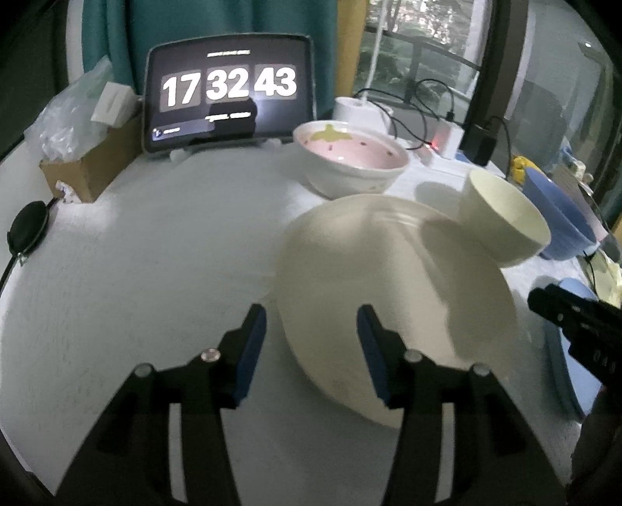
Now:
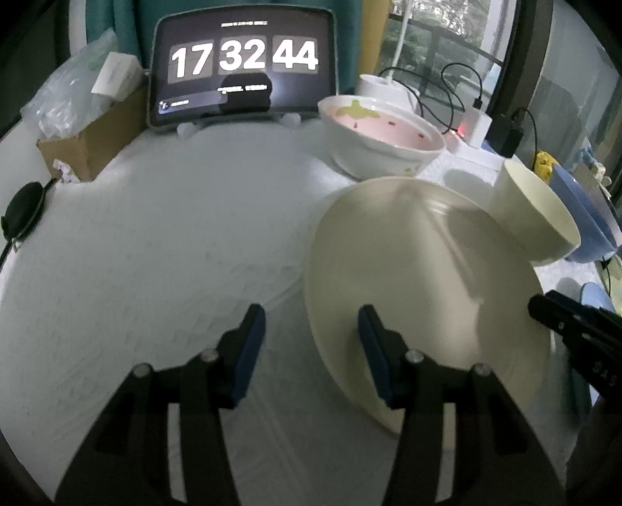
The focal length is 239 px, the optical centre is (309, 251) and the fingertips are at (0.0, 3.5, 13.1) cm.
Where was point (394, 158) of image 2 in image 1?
[361, 178]
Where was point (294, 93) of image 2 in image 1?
[275, 119]
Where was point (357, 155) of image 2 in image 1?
[327, 177]
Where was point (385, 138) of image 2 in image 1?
[355, 159]
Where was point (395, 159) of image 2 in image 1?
[362, 178]
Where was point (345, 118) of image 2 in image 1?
[320, 142]
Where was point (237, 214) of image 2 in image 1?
[223, 232]
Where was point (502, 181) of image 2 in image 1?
[466, 190]
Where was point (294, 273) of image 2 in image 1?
[271, 283]
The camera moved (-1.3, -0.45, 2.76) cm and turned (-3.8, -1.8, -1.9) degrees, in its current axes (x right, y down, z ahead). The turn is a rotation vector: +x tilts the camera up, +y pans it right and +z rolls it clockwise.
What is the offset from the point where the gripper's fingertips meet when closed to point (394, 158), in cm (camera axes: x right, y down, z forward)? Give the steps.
Match in image 1: (361, 178)
Lens distortion: too large to triangulate
Depth ≈ 15.9 cm
Right of the camera ≈ 6.3 cm
Down from the camera ≈ -6.9 cm
Offset = (right, down, depth) - fingertips = (6.3, -6.9, 15.9) - (0.0, 3.5, 13.1) = (6.3, -10.4, 2.8) cm
Between the fingers? no
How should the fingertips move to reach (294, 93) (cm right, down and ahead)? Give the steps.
Match in image 1: (275, 119)
Lens distortion: too large to triangulate
Depth ≈ 25.1 cm
Right of the camera ≈ -1.9 cm
Down from the camera ≈ -19.8 cm
Offset = (right, down, depth) - fingertips = (-1.9, -19.8, 25.1) - (0.0, 3.5, 13.1) = (-1.9, -23.3, 12.0) cm
Between the fingers? no
